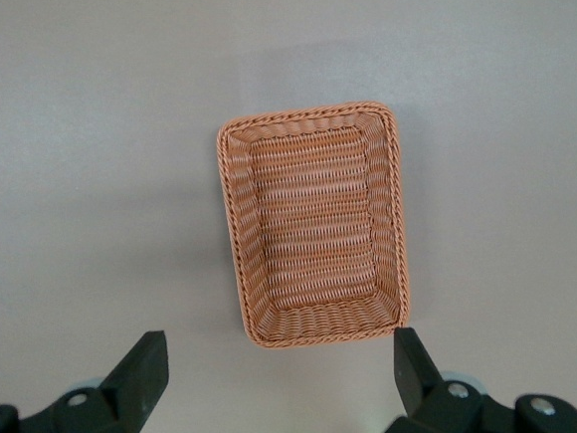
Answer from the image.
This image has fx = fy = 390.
**how far from the basket at (315, 224) are the gripper tips right now
Use cm. Tell me briefly.**
Looks like 43.7 cm.

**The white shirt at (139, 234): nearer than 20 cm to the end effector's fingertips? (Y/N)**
I can't find the white shirt in this picture.

